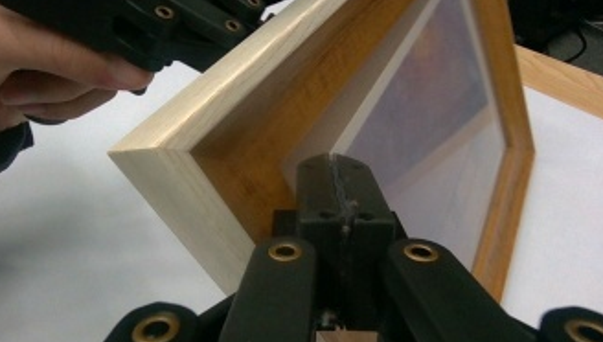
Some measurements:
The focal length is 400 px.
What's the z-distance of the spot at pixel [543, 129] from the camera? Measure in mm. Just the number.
341
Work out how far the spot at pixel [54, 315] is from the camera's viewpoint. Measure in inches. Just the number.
10.1
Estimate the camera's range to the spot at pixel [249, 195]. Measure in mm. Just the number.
91
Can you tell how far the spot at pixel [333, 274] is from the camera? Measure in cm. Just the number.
7.9
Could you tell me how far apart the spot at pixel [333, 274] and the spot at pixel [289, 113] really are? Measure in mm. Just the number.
46
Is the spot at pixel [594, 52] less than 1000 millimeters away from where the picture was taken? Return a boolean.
false
